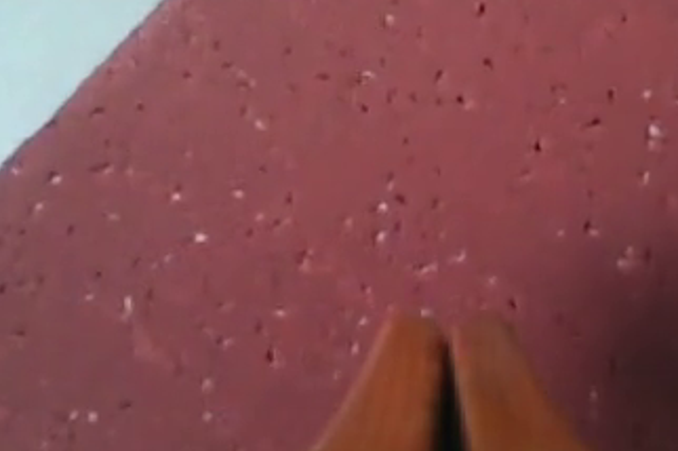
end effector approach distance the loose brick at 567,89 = 6.8 centimetres
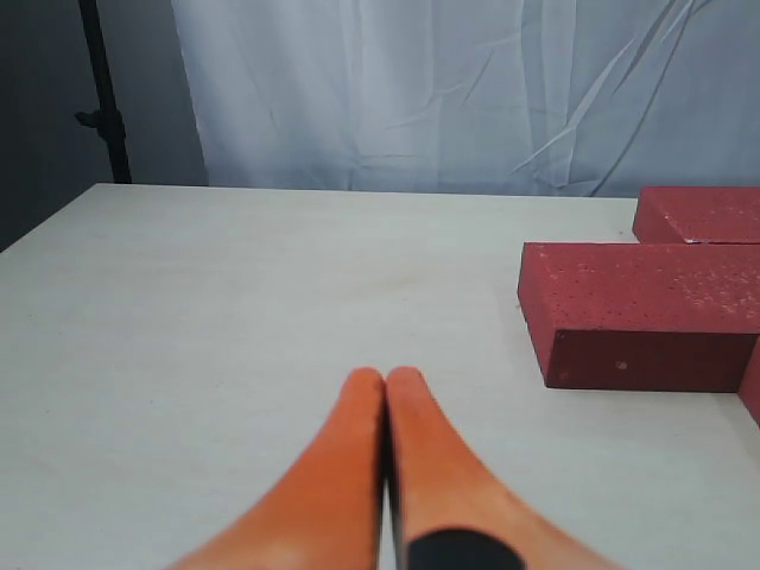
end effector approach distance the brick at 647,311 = 25.3 centimetres
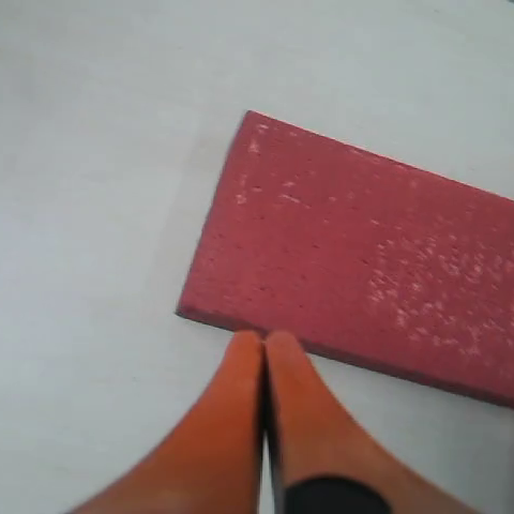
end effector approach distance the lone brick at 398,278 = 17.3 centimetres
